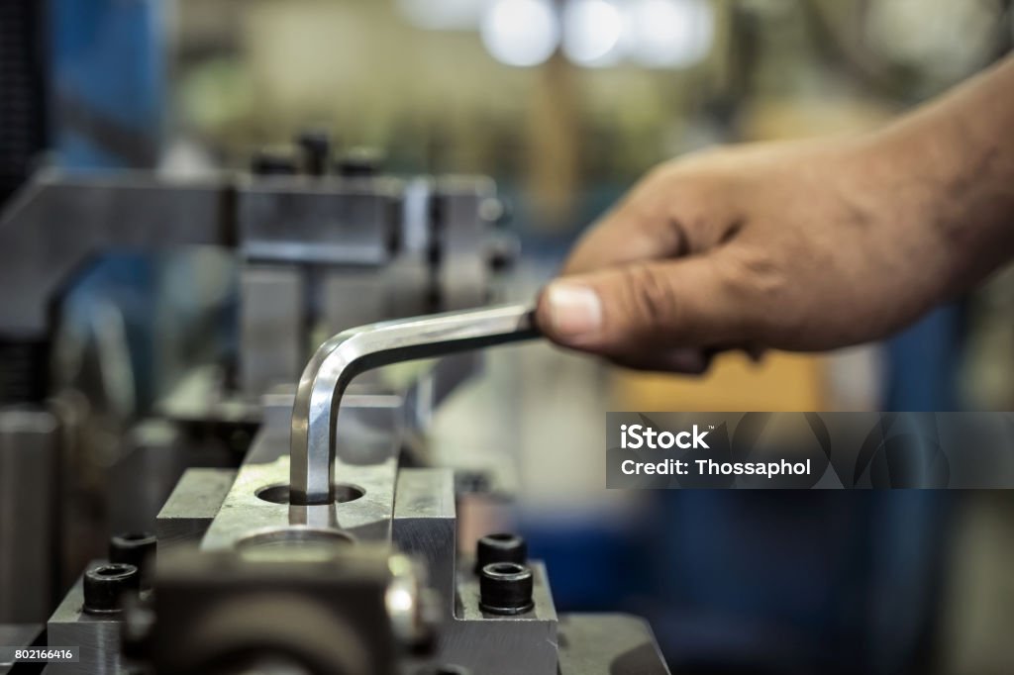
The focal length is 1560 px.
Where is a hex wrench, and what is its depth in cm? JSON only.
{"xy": [374, 355], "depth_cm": 46.8}
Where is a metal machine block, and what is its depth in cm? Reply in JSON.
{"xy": [318, 219], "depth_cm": 60.4}
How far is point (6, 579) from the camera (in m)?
0.591
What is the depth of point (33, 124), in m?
0.749
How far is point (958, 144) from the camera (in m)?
0.619
